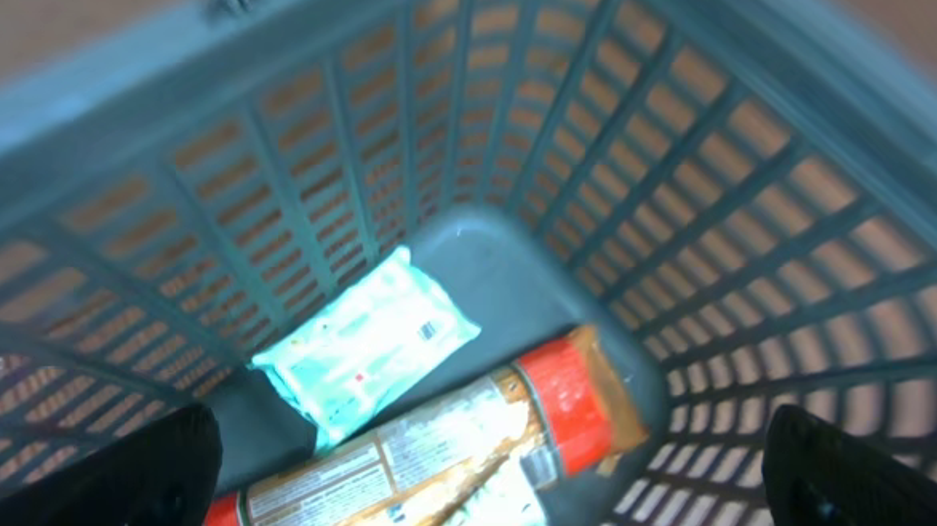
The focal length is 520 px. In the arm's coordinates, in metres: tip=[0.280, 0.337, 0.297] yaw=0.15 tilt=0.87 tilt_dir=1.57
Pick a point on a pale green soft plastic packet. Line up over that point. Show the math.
Pale green soft plastic packet: pixel (381, 336)
Spot straight below the gripper: (414, 455)
Offset right in the image ≈ -0.025 m
Offset up in the image ≈ 0.075 m
Image right, in the arm's axes = (cos(yaw), sin(yaw)) = (cos(0.15), sin(0.15)) = (0.989, 0.149)
Image up, in the arm's axes = (-sin(yaw), cos(yaw)) = (-0.149, 0.989)
Move = offset right × image right + offset up × image up = -0.025 × (0.989, 0.149) + 0.075 × (-0.149, 0.989) = (-0.036, 0.070) m
Target = tip + move = (0.280, 0.337) + (-0.036, 0.070) = (0.244, 0.407) m
Distance to move = √((-0.036)² + 0.070²) = 0.079 m
Lined up to begin with (within 0.02 m)? 0.079 ≥ 0.02, so no
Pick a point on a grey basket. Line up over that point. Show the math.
Grey basket: pixel (648, 103)
Spot straight below the gripper: (414, 455)
Offset right in the image ≈ 0.096 m
Offset up in the image ≈ 0.157 m
Image right, in the arm's axes = (cos(yaw), sin(yaw)) = (cos(0.15), sin(0.15)) = (0.989, 0.149)
Image up, in the arm's axes = (-sin(yaw), cos(yaw)) = (-0.149, 0.989)
Move = offset right × image right + offset up × image up = 0.096 × (0.989, 0.149) + 0.157 × (-0.149, 0.989) = (0.072, 0.170) m
Target = tip + move = (0.280, 0.337) + (0.072, 0.170) = (0.352, 0.507) m
Distance to move = √(0.072² + 0.170²) = 0.185 m
Lined up to begin with (within 0.02 m)? 0.185 ≥ 0.02, so no
